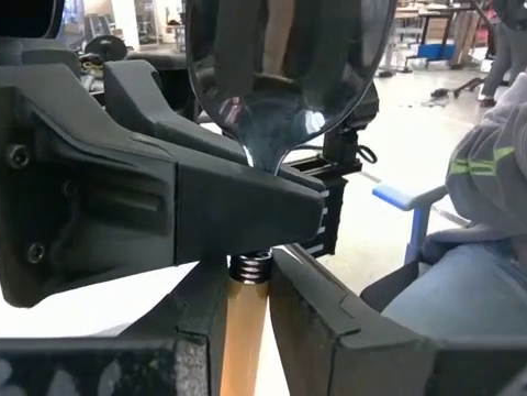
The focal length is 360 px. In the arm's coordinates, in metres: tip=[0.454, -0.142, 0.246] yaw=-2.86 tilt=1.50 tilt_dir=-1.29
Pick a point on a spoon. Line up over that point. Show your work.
Spoon: pixel (283, 66)
Where the gripper would land: (247, 263)
Error right in the picture ≈ 0.010 m
Error up in the picture ≈ 0.005 m
Picture right, in the arm's axes = (cos(yaw), sin(yaw)) = (cos(-2.86), sin(-2.86)) = (-0.961, -0.278)
Picture up, in the arm's axes = (-sin(yaw), cos(yaw)) = (0.278, -0.961)
Move = error right × picture right + error up × picture up = 0.010 × (-0.961, -0.278) + 0.005 × (0.278, -0.961) = (-0.008, -0.008) m
Goal = tip + move = (0.454, -0.142) + (-0.008, -0.008) = (0.446, -0.150) m
Length of the move = √((-0.008)² + (-0.008)²) = 0.011 m
Lined up to begin with (within 0.02 m)? 0.011 < 0.02, so yes
